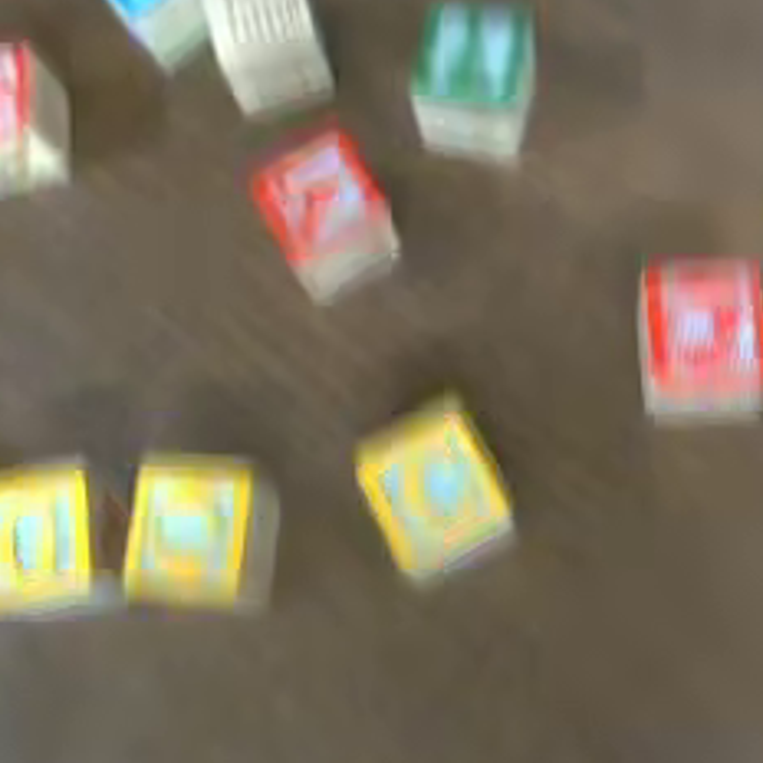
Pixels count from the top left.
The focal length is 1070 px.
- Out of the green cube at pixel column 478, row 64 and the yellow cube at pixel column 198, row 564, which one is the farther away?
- the green cube
